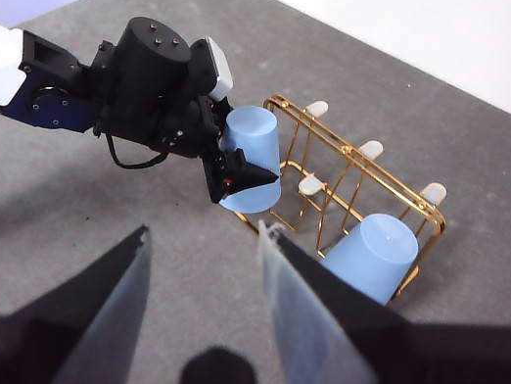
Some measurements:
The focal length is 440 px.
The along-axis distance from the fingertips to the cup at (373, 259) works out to 22.7 centimetres.
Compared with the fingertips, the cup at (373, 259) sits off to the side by 14.8 centimetres right.
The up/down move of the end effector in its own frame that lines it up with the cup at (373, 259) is 16.8 centimetres down.
